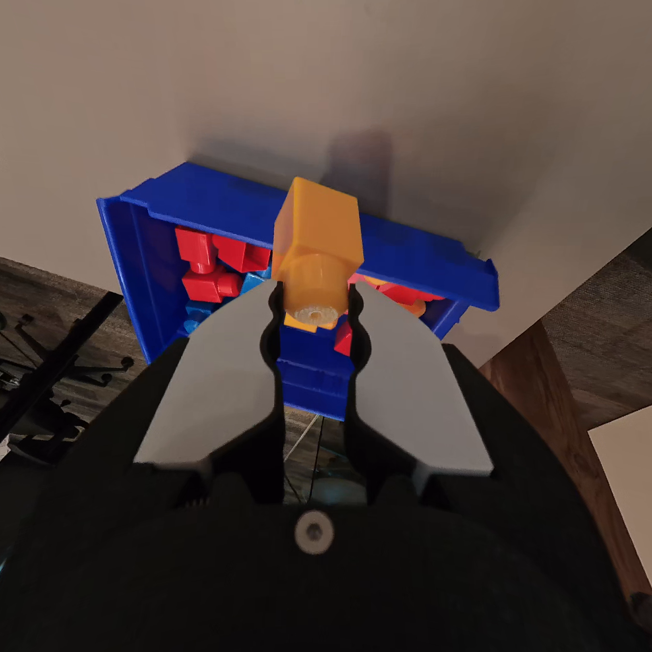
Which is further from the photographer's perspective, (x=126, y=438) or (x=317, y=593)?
(x=126, y=438)

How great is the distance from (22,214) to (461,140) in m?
0.464

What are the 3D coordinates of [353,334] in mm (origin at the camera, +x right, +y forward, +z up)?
(9, 107, -2)

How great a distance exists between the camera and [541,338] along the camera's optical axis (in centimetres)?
69.1

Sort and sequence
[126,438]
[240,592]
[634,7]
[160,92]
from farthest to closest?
[160,92] > [634,7] > [126,438] > [240,592]

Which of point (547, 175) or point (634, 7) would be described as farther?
point (547, 175)

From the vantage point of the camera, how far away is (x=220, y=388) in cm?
7.8

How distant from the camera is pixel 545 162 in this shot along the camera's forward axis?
0.242m

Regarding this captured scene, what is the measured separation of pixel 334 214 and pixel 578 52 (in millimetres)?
202

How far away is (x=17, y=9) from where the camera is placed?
0.215 metres

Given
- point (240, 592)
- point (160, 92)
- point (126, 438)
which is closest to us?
point (240, 592)

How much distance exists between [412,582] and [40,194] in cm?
46.2

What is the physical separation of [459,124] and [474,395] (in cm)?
23.2

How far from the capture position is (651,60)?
193 millimetres

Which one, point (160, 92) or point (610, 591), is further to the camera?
point (160, 92)

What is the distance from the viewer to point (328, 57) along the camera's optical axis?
21.2 cm

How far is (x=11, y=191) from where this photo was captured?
0.334 m

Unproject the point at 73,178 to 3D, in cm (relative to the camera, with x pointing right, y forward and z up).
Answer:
(-25.5, 31.2, 14.9)

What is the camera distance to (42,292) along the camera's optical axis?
1.708 meters

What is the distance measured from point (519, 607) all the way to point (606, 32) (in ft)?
0.950

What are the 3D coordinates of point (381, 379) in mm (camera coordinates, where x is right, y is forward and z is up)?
(14, 83, -13)

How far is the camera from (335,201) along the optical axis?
14.0 cm

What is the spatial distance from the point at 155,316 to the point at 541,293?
1.289 ft
